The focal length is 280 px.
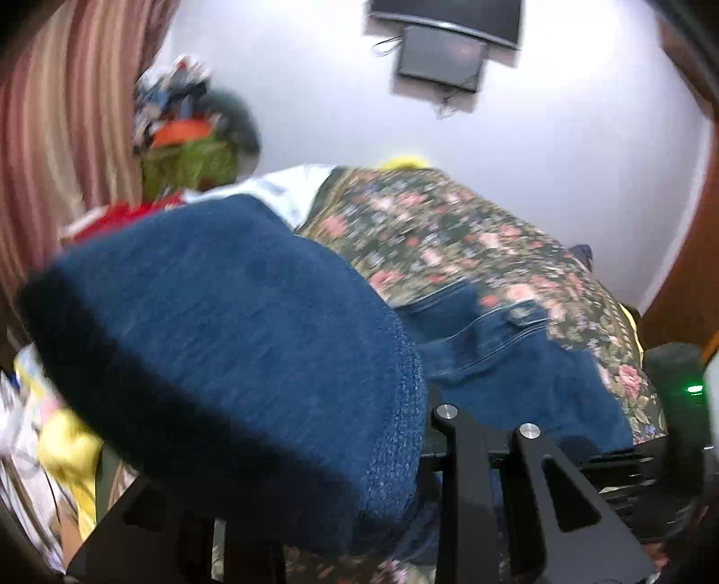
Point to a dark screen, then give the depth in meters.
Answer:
(441,59), 0.892 meters

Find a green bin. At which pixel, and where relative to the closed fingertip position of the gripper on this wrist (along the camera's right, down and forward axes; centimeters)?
[189,166], offset (-83.9, -63.2, 92.2)

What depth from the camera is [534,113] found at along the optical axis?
98.4 centimetres

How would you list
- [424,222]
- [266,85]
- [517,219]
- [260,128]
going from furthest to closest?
[260,128]
[266,85]
[517,219]
[424,222]

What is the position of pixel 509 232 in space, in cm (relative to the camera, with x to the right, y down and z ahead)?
(36.4, -14.1, 60.4)

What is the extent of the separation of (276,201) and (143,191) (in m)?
1.248

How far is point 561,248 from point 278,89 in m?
1.487

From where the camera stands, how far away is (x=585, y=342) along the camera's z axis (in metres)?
0.287

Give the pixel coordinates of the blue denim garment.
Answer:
(234, 360)

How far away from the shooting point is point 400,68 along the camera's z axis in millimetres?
962

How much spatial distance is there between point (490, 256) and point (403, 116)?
101.8cm

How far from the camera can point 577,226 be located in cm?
126.0

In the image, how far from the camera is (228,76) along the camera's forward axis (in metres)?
1.102

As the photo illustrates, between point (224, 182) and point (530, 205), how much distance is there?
1.726 m

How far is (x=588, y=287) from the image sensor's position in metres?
0.462

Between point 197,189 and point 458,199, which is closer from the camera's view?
point 458,199

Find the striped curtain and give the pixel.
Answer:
(59, 135)

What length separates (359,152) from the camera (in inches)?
52.37

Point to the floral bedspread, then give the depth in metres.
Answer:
(450, 234), 0.565 metres

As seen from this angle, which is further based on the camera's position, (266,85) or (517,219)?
(266,85)

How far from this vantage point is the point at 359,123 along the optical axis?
1232 mm

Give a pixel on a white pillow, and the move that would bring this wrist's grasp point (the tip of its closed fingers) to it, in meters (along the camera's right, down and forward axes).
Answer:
[288, 189], offset (-0.177, -0.276, 0.487)

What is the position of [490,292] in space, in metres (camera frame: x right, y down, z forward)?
(0.179, 0.004, 0.358)
